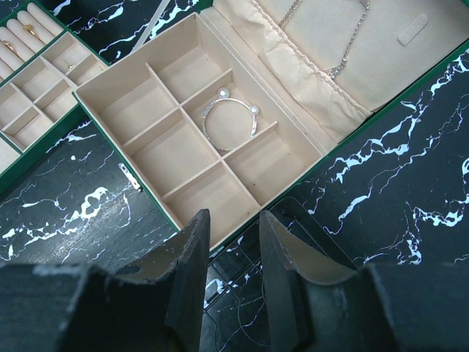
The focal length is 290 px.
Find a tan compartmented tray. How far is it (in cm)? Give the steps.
Location: (37, 98)
Opposite edges: (25, 68), (66, 113)
Size in pixels = √((66 − 25)² + (113 − 68)²) = 61 px
Actual size ≈ 7.3 cm
Distance from the camera = focal length × actual size / size in pixels = 290 × 7.3 / 61 = 34.7 cm
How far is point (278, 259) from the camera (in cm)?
8.3
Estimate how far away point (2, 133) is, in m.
0.33
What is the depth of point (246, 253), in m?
0.34
